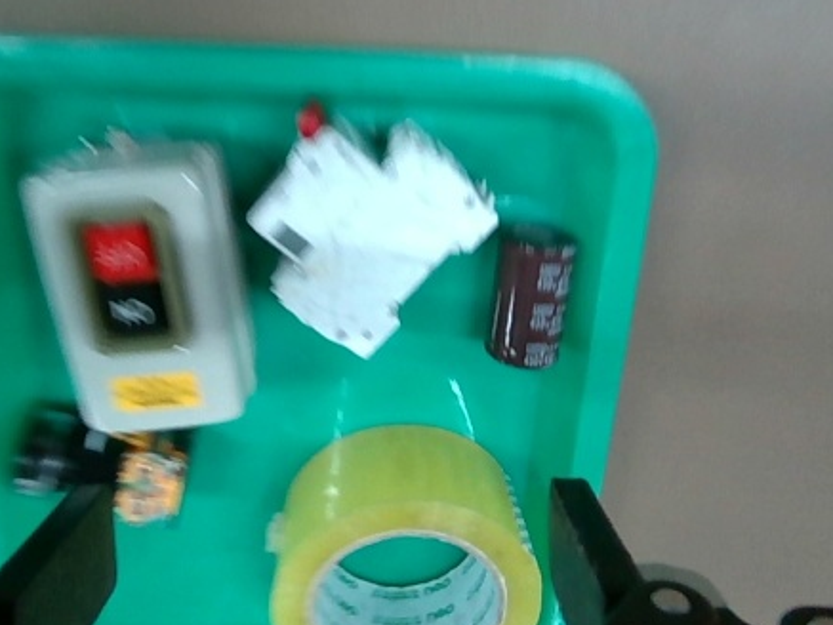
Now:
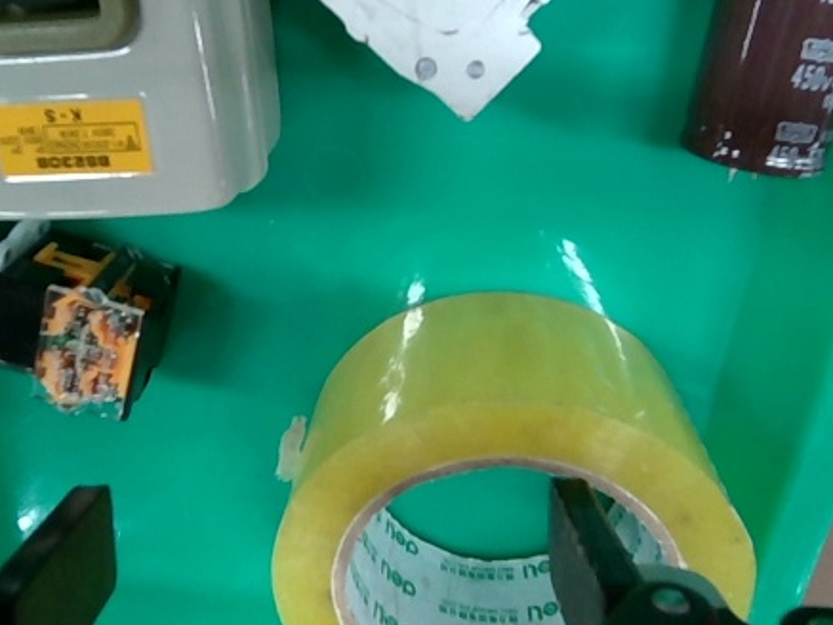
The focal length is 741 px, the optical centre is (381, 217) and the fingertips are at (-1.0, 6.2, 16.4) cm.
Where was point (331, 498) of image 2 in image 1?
[303, 564]
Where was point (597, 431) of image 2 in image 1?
[448, 513]
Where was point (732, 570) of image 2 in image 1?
[529, 581]
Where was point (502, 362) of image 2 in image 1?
[394, 478]
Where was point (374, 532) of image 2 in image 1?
[329, 578]
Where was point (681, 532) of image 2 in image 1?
[498, 561]
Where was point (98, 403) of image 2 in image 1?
[157, 519]
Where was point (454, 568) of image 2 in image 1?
[380, 594]
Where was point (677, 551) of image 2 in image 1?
[498, 573]
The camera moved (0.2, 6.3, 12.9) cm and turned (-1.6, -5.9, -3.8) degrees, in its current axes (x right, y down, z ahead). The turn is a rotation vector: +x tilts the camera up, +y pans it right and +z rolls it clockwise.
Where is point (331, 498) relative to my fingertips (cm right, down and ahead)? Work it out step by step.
Same point in image 1: (303, 564)
Lens distortion: small
With the camera's turn undone = (303, 564) rotated by (1.6, 5.9, 3.8) degrees = (358, 533)
Shift in y = 533 - 498 = 35 px
Pixels from centre = 533 - 217 = 316 px
Depth = (focal length * move down - pixels from centre * move ahead) / shift = (741 * 6.3 - 316 * 12.9) / 35 = (4668.3 - 4076.4) / 35 = 591.9 / 35 = 16.9 cm
Right of the camera = (x - centre x) * depth / focal length = (331 - 381) * 16.9 / 741 = -1.1 cm
Down from the camera = (y - centre y) * depth / focal length = (498 - 217) * 16.9 / 741 = 6.4 cm
From the fingertips = (right, down, depth) - fingertips = (-1.1, 6.4, 16.9) - (-1.0, 6.2, 16.4) = (-0.1, 0.2, 0.5) cm
Between the fingers? yes
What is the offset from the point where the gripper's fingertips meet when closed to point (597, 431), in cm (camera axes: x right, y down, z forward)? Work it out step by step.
Same point in image 1: (448, 513)
Lens distortion: small
With the camera's turn undone = (448, 513) rotated by (1.6, 5.9, 3.8) degrees = (505, 499)
Shift in x = 505 - 597 = -92 px
Pixels from centre = 505 - 381 = 124 px
Depth = (focal length * move right - pixels from centre * move ahead) / shift = (741 * 0.2 - 124 * 12.9) / (-92) = (148.2 - 1599.6) / (-92) = -1451.4 / (-92) = 15.8 cm
Right of the camera = (x - centre x) * depth / focal length = (597 - 381) * 15.8 / 741 = 4.6 cm
Down from the camera = (y - centre y) * depth / focal length = (431 - 217) * 15.8 / 741 = 4.6 cm
From the fingertips = (right, down, depth) - fingertips = (4.6, 4.6, 15.8) - (-1.0, 6.2, 16.4) = (5.6, -1.6, -0.6) cm
Between the fingers? no
